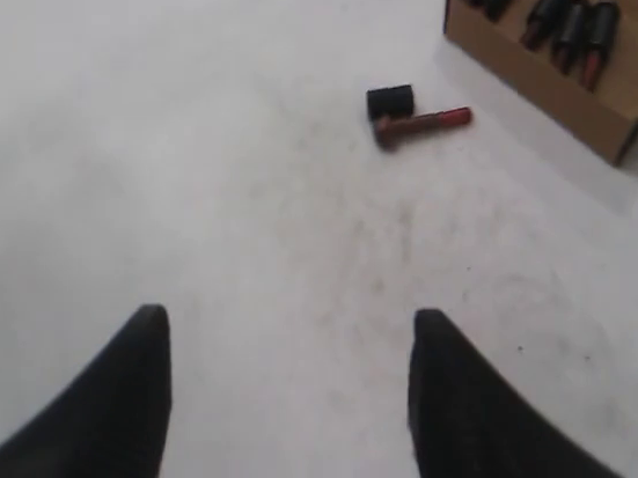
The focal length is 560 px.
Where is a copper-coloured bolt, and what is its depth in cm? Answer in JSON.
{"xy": [389, 131], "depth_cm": 35.8}
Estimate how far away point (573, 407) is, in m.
0.27
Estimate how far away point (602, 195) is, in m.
0.33
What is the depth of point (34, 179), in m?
0.38
